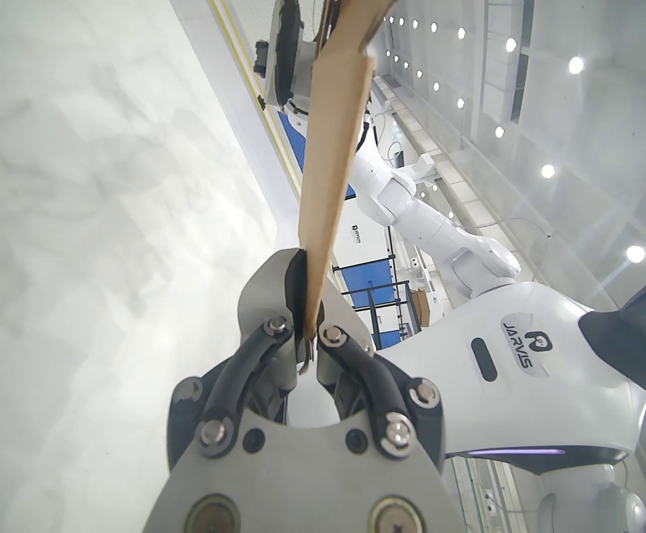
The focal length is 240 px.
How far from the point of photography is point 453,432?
0.375 meters

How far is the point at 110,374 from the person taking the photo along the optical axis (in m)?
0.218

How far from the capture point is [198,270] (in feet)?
1.215

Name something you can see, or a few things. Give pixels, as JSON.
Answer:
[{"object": "thin cardboard", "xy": [332, 166]}]

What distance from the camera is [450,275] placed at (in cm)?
57.6

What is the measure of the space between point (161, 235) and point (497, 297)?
0.546 metres

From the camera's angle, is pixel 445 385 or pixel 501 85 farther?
pixel 501 85

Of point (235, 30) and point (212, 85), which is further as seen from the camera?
point (235, 30)

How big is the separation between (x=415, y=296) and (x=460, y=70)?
17.406ft

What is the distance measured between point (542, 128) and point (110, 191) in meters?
5.381

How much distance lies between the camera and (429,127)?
572.8 cm

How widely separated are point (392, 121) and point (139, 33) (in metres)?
6.974

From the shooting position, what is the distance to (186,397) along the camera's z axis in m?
0.070

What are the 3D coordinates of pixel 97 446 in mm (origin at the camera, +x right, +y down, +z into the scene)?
(-183, 152, 190)

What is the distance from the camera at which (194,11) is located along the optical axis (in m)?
1.650

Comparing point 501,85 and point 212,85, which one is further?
point 501,85

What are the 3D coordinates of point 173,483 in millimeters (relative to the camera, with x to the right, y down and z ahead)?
(-29, 46, 49)

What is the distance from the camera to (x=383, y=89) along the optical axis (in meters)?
6.426
